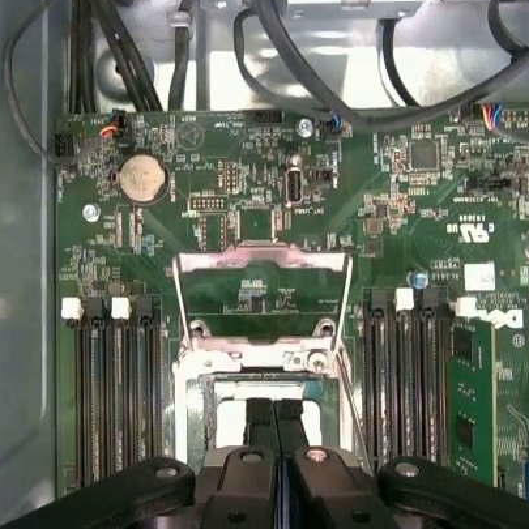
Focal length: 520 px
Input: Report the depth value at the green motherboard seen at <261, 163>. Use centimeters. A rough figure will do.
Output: Approximately 23 centimeters.
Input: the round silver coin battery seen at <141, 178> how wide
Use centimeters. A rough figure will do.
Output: 2 centimeters wide.
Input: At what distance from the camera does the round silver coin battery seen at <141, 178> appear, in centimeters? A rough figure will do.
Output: About 22 centimeters from the camera.
